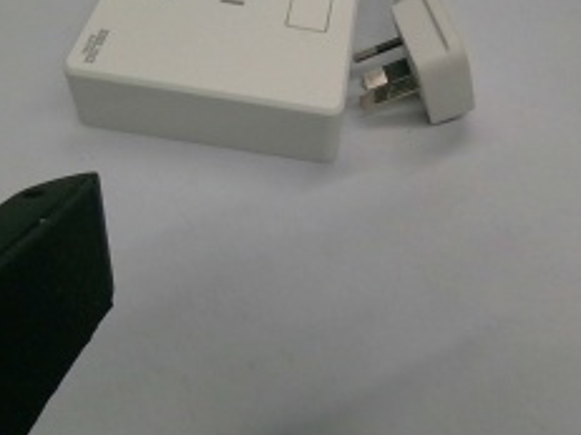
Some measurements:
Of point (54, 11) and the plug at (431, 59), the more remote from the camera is point (54, 11).
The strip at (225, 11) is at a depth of 0.182 metres.
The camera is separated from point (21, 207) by 0.082 metres.
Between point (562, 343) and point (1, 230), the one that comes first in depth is point (1, 230).
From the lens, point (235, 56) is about 0.172 metres away.
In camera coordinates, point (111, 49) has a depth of 0.172 metres.
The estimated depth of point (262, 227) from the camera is 0.167 metres.
